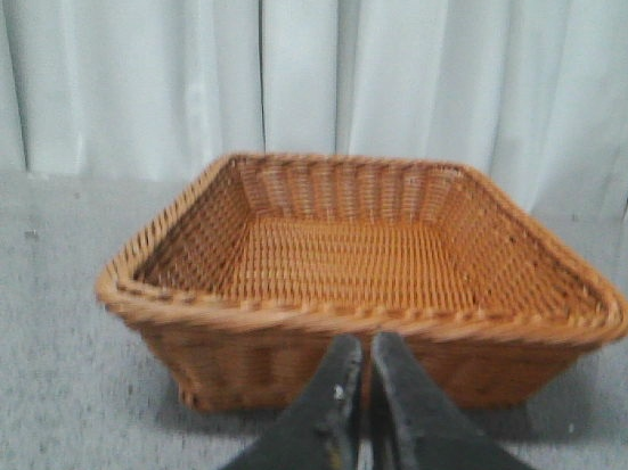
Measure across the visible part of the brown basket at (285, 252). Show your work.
Actual size ≈ 23.9 cm
Edges: (96, 284), (601, 276)
Apparent size = sqrt((601 - 96)^2 + (284 - 276)^2) = 505 px
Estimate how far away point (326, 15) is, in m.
0.593
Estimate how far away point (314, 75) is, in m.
0.614
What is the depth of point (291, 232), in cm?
48.9
